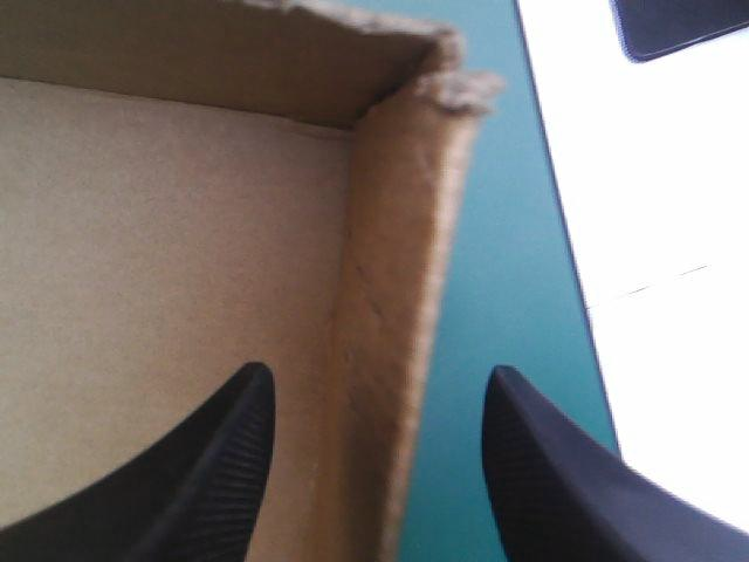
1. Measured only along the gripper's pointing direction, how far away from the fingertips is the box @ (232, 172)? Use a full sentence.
Ignoring sideways offset, the box @ (232, 172) is ahead of the fingertips along the gripper's pointing direction by 7.2 cm.
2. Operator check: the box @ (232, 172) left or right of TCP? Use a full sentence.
In this image, the box @ (232, 172) sits on the gripper's left.
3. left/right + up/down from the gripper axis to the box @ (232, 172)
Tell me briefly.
You'd move 4.5 cm left and 3.4 cm up.
